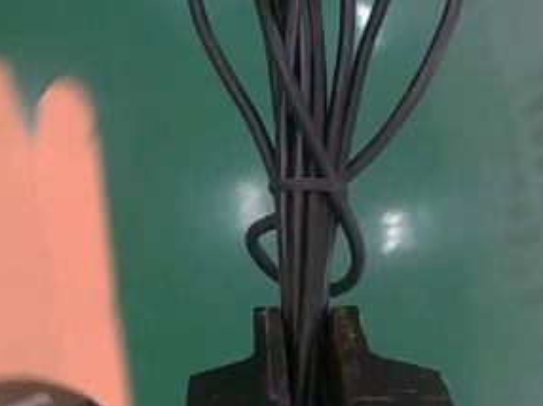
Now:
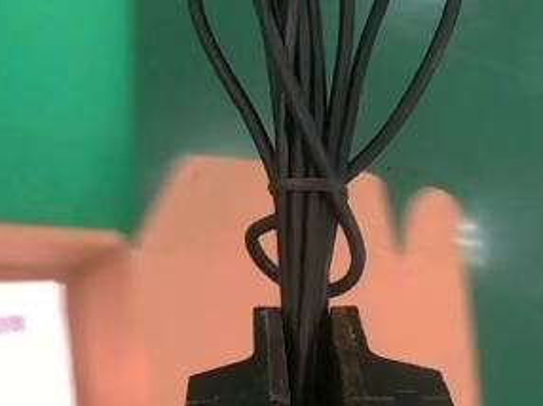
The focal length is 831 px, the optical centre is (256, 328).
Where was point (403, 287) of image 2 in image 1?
[43, 172]
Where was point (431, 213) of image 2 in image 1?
[75, 109]
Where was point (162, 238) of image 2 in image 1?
out of view
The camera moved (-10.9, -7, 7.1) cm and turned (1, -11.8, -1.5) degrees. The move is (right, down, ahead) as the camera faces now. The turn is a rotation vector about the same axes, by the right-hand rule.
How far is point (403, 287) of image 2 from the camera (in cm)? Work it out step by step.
Match in image 1: (43, 172)
Lens distortion: small
Corrected for the turn = (43, 172) rotated by (-1, 11.8, 1.5) degrees = (223, 188)
Disparity in x = 223 - 403 = -180 px
Pixels from centre = 223 - 256 = -33 px
Depth = (focal length * move right - pixels from centre * move ahead) / disparity = (831 * (-10.9) - (-33) * 7.1) / (-180) = (-9057.9 - (-234.3)) / (-180) = -8823.6 / (-180) = 49.0 cm
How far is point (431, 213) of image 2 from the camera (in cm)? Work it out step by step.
Match in image 1: (75, 109)
Lens distortion: small
Corrected for the turn = (75, 109) rotated by (-1, 11.8, 1.5) degrees = (255, 127)
Disparity in x = 255 - 431 = -176 px
Pixels from centre = 255 - 256 = -1 px
Depth = (focal length * move right - pixels from centre * move ahead) / disparity = (831 * (-10.9) - (-1) * 7.1) / (-176) = (-9057.9 - (-7.1)) / (-176) = -9050.8 / (-176) = 51.4 cm
